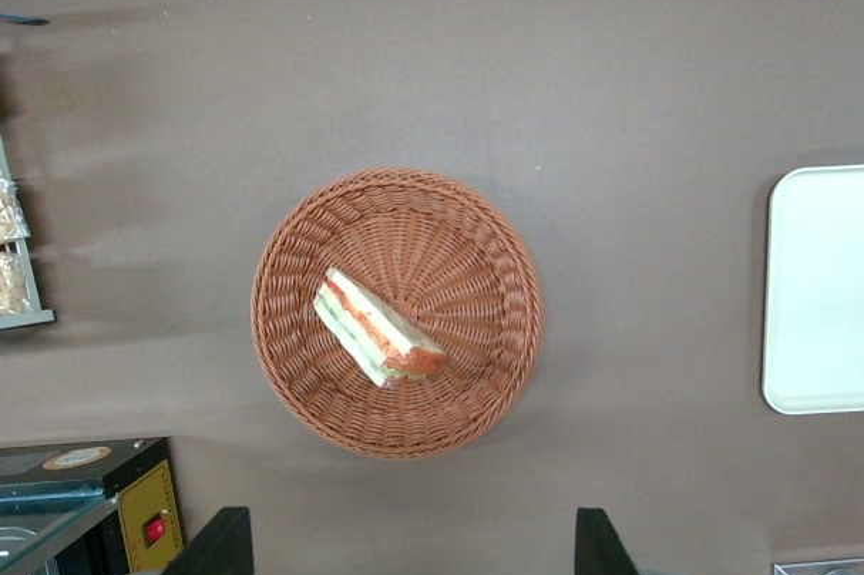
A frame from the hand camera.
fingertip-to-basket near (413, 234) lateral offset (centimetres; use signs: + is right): -3
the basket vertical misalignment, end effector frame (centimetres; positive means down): -9
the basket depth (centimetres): 58
